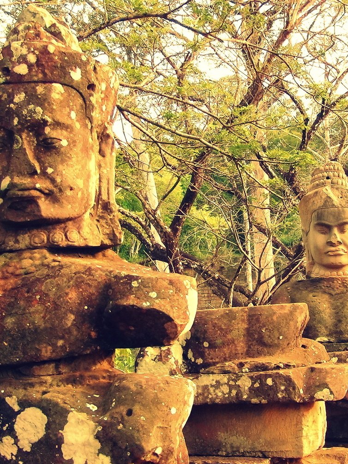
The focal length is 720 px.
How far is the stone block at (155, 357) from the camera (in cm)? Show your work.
Endpoints: (135, 359), (182, 359)
Physical size ≈ 23.8 cm
Size in pixels = 182 − 135 = 47 px
Depth = focal length × physical size / size in pixels = 720 × 23.8 / 47 = 364.6 cm
